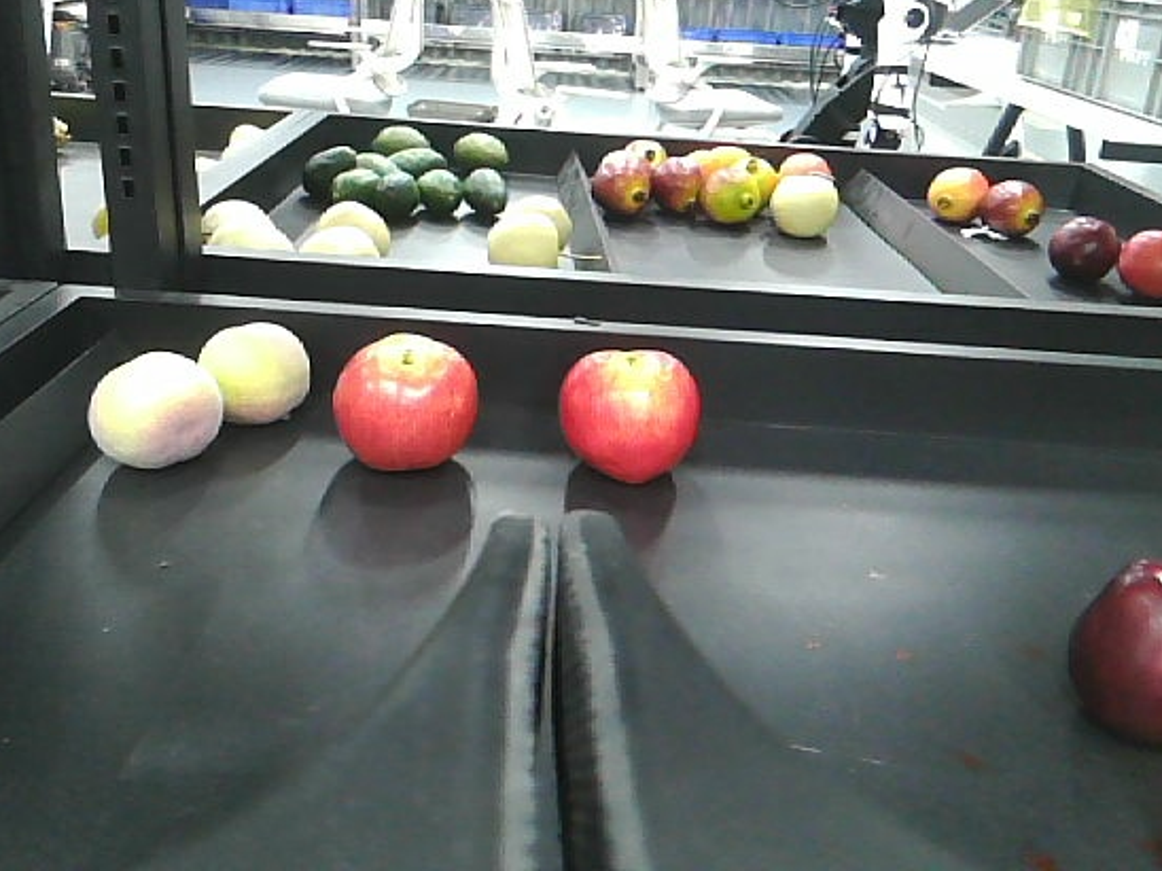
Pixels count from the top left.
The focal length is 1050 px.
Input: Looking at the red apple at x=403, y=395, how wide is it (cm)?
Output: ~9.7cm
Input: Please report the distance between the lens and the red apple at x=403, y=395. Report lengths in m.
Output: ~0.690m
